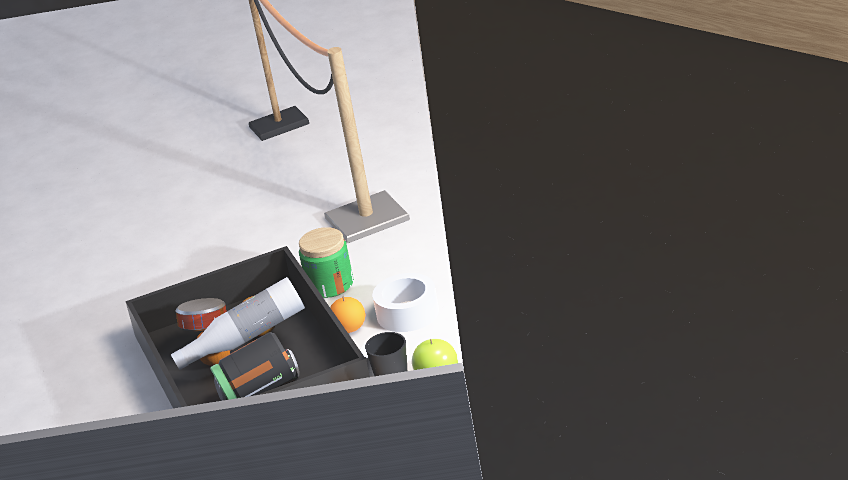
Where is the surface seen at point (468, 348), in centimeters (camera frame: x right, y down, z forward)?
(11.0, 26.7, 500.2)

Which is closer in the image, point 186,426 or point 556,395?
point 186,426

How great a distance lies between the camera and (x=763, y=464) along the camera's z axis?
4.47 m

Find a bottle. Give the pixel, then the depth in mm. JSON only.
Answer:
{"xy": [243, 322], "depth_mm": 3356}

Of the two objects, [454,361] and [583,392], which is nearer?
[454,361]

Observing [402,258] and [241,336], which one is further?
[402,258]

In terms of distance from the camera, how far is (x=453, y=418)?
112.52 inches

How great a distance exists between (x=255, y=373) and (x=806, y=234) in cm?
233.9

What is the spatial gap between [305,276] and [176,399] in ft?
1.17

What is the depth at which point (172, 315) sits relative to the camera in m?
3.56

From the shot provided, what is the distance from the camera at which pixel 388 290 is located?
3.49m

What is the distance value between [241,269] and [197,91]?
84.0cm

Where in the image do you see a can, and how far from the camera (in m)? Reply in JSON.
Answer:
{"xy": [199, 313], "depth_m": 3.410}

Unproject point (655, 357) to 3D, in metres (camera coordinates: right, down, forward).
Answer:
(0.554, 0.281, 4.856)

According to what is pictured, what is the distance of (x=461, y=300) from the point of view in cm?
518.3

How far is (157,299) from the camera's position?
138.93 inches

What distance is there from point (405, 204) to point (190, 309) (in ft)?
1.78

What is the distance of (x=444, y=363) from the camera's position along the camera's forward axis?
3.27 metres

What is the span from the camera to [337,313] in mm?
3434
